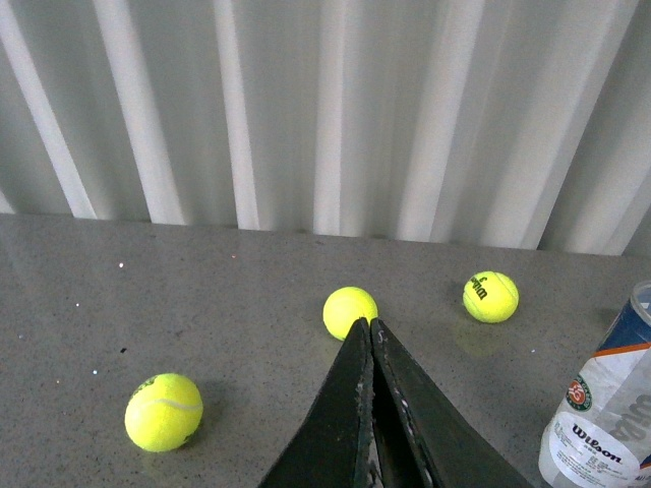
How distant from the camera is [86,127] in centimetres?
63.9

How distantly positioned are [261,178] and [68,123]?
1.008 feet

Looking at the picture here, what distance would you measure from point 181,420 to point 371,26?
1.653 ft

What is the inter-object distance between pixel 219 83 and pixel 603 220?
0.635 metres

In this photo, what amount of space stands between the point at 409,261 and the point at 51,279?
1.776 feet

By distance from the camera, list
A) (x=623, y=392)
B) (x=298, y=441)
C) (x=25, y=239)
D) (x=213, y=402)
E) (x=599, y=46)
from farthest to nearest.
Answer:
(x=25, y=239) > (x=599, y=46) > (x=213, y=402) > (x=623, y=392) > (x=298, y=441)

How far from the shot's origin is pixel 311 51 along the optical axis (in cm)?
53.9

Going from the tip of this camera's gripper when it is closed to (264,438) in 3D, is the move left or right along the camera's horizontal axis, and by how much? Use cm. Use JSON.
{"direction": "left", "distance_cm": 6.7}

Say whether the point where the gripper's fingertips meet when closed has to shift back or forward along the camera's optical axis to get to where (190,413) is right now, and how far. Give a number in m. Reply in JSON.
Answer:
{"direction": "forward", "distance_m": 0.262}

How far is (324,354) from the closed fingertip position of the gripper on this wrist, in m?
0.401

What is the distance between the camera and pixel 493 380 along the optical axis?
468mm

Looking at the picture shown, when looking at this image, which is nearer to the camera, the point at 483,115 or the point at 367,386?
the point at 367,386

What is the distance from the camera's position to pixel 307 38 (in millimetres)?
530

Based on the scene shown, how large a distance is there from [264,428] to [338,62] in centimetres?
45.6

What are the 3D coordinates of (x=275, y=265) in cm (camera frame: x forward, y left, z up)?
(63.7, 7.8, -2.5)

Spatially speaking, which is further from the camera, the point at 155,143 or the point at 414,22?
the point at 155,143

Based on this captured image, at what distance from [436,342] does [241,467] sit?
0.275m

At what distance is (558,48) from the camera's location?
20.79 inches

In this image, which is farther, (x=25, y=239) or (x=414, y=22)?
(x=25, y=239)

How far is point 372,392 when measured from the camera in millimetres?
78

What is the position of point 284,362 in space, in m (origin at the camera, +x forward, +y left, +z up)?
(0.476, 0.048, -0.132)

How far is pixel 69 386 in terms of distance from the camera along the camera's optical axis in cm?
43.4

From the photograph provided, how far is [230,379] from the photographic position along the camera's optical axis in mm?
451

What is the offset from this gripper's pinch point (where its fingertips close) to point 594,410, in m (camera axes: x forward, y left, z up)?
(0.200, -0.193, -0.099)

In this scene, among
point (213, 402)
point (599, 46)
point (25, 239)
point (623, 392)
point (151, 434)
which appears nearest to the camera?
point (623, 392)

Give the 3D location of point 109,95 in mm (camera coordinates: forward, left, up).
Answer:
(591, 317, 228)

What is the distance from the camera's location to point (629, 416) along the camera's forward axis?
28.3 centimetres
